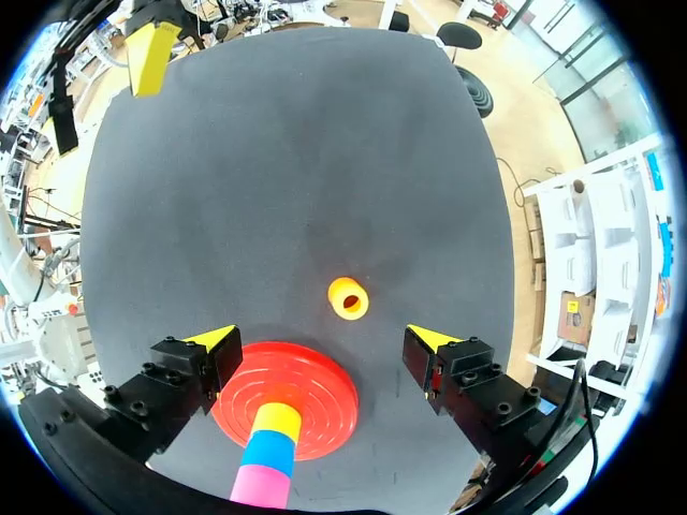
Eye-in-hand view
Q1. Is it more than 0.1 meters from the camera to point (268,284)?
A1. Yes.

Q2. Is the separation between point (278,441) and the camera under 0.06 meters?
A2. No.

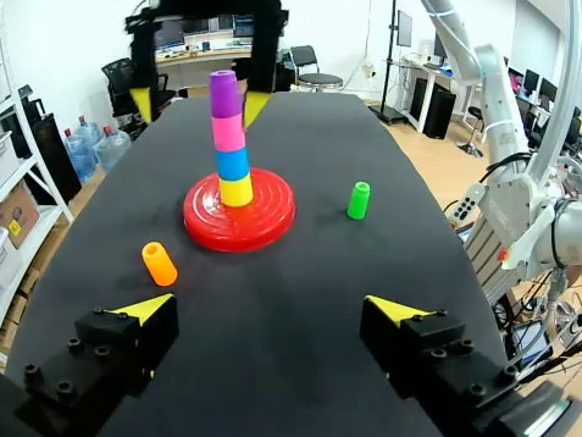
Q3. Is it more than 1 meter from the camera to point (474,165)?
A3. Yes.

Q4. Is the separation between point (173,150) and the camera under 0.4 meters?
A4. No.

